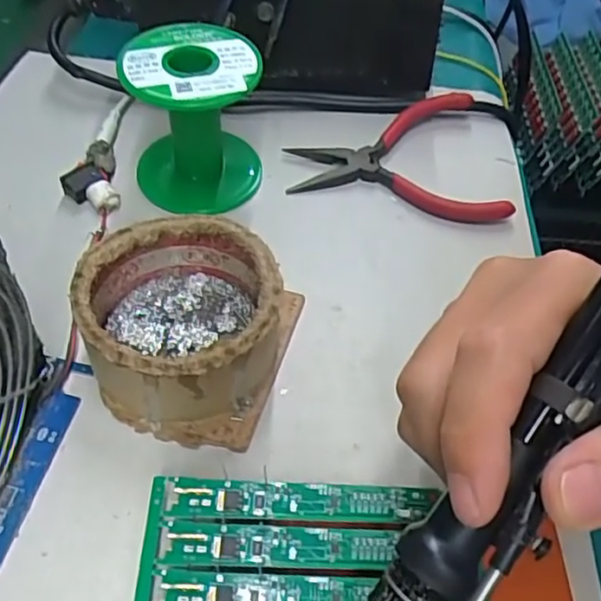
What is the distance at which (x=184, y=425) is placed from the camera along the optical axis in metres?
0.268

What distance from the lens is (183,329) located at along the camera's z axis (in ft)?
0.966

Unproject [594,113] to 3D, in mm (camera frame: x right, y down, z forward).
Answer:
(317, -201, 690)

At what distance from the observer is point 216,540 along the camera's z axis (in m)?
0.229

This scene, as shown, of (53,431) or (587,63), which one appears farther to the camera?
(587,63)

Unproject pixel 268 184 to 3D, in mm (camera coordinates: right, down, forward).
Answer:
(-19, -67, 366)

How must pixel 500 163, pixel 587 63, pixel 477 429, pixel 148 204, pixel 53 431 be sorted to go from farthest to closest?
pixel 587 63
pixel 500 163
pixel 148 204
pixel 53 431
pixel 477 429

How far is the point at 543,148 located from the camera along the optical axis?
0.711 metres

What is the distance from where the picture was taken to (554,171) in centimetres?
72.9

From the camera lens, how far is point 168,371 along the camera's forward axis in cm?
23.9

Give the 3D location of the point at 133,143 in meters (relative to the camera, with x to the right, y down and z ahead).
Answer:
(-0.099, -0.093, 0.380)

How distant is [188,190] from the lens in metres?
0.352

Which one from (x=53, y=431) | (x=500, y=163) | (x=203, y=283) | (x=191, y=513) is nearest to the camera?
(x=191, y=513)

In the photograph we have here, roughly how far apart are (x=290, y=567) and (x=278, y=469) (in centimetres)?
4.5

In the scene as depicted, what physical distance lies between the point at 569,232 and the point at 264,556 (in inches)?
24.33

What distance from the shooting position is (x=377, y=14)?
375mm

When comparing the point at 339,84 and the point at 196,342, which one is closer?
the point at 196,342

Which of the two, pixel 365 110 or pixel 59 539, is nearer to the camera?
pixel 59 539

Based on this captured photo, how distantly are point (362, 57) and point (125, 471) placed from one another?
0.280 m

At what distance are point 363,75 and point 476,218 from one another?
12.3 centimetres

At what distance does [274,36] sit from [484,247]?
0.570 ft

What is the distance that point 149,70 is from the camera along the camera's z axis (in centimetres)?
30.5
